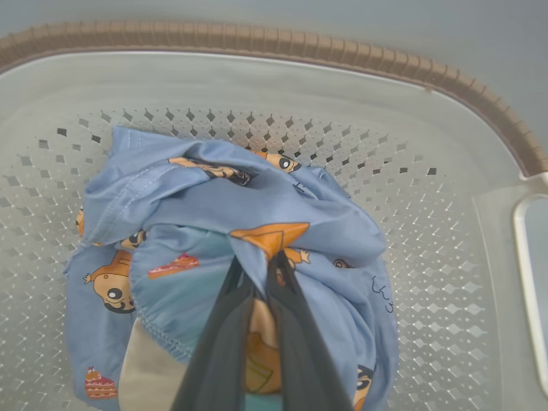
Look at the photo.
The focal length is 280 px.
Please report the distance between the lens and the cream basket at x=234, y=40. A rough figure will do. Measured from the camera, the cream basket at x=234, y=40 is 13 centimetres away.
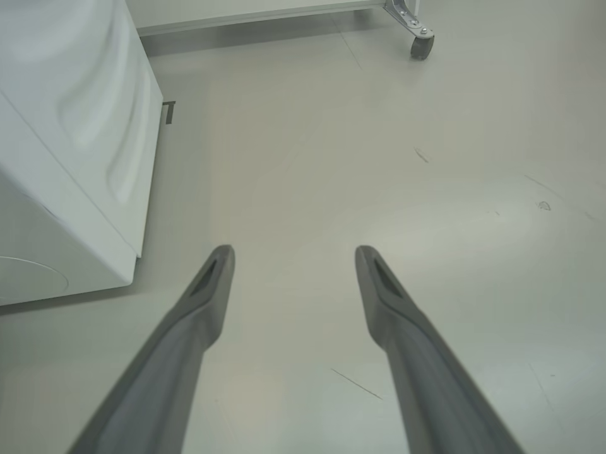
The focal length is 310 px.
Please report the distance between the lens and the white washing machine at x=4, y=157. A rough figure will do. Measured from the camera, the white washing machine at x=4, y=157 is 21 centimetres away.
